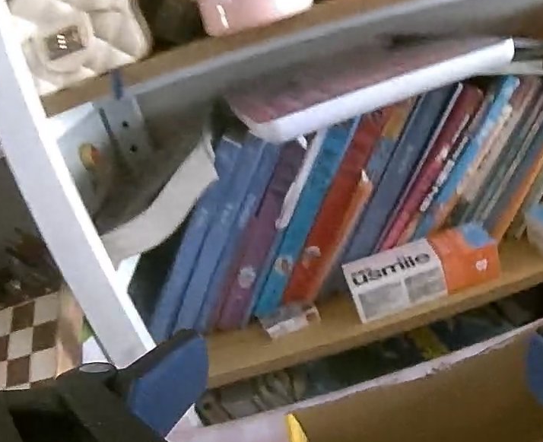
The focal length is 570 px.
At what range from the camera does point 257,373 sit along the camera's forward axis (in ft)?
1.735

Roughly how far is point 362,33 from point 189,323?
1.224 ft

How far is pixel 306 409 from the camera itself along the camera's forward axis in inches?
13.23

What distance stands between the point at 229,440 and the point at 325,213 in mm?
232

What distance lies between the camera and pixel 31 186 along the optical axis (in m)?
0.428

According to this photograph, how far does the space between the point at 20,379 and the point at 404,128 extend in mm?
430

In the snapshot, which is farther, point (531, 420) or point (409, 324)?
point (409, 324)

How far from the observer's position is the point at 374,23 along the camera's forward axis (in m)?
0.613

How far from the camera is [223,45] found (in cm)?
41.6

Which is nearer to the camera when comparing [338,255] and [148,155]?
[338,255]

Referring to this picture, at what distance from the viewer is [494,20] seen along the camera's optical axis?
603 mm

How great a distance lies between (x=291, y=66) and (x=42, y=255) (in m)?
0.368

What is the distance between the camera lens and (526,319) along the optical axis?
23.69 inches

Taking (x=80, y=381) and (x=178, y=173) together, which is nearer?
(x=80, y=381)

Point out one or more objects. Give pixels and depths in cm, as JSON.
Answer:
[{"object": "white bookshelf", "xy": [10, 130], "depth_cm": 40.9}, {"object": "chessboard", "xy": [25, 343], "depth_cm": 50.5}]

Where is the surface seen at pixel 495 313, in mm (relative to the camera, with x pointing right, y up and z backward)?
(256, -110, -617)

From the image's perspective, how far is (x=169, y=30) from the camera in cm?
45.5

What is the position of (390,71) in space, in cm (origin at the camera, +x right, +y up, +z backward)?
(9.1, 11.6, -42.4)
